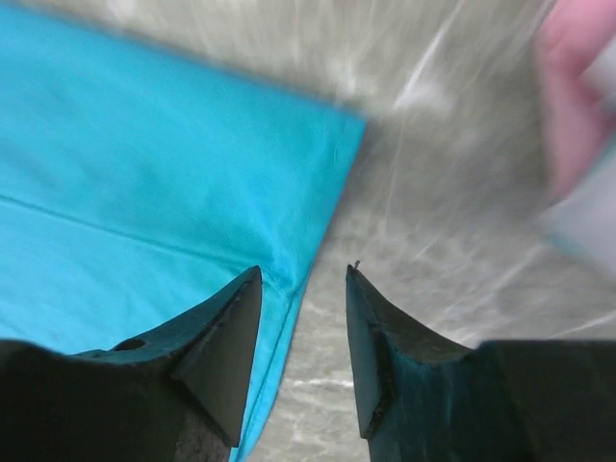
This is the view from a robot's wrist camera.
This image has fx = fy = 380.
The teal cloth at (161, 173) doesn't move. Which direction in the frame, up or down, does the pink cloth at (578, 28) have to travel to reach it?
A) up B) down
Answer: B
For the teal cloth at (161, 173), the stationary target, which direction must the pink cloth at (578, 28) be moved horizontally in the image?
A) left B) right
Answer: A
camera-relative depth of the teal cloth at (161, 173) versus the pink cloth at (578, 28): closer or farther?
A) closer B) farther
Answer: B
